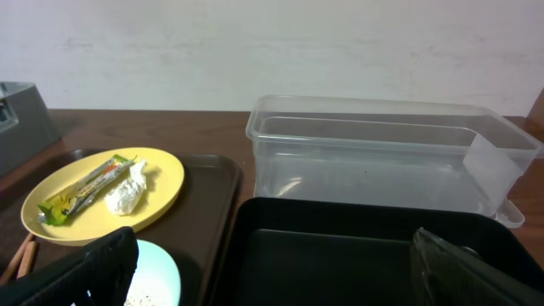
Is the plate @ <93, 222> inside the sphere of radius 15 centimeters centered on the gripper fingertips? no
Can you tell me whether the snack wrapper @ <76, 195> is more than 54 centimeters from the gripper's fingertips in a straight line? no
